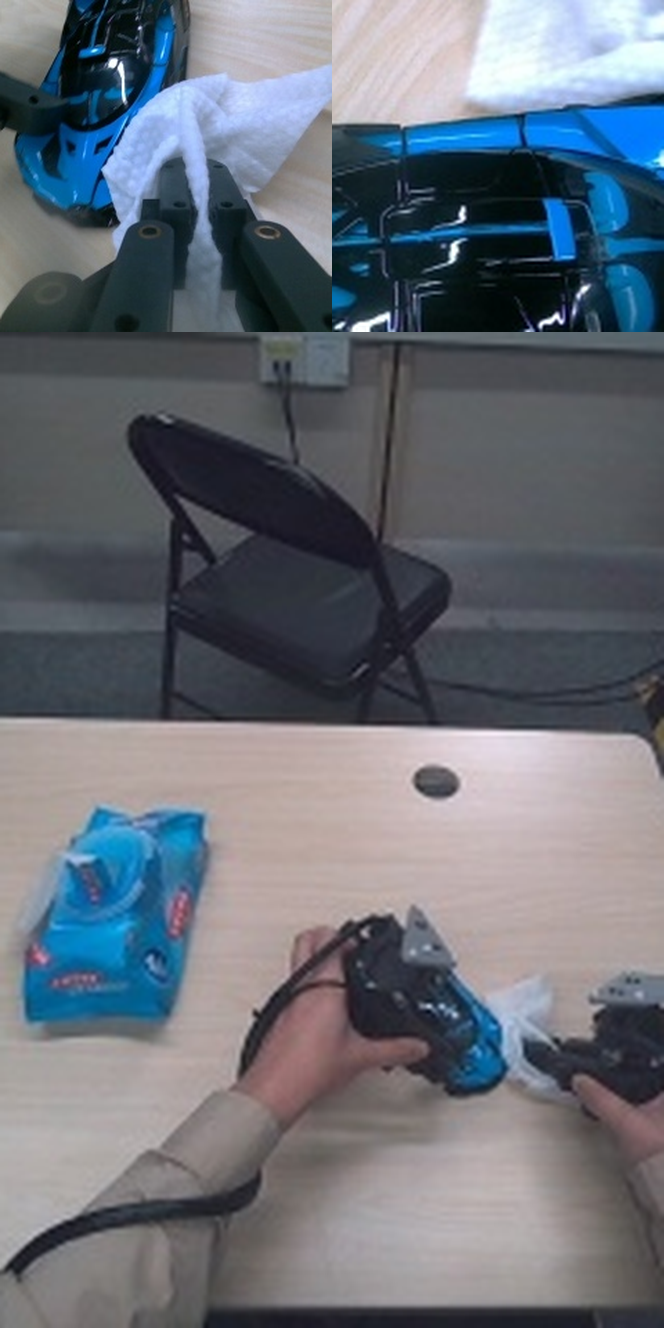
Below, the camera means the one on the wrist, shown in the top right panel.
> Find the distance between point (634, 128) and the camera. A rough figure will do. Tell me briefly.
Maybe 11cm.
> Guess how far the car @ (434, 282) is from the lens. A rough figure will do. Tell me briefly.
Maybe 8cm.
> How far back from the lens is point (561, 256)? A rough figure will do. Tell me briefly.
About 9cm.
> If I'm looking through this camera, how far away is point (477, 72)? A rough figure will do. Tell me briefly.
Roughly 16cm.
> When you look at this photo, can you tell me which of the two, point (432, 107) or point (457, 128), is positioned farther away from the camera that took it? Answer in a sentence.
It would be point (432, 107).
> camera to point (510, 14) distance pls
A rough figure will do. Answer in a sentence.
Its depth is about 16cm.
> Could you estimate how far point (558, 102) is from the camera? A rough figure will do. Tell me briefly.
14cm, roughly.
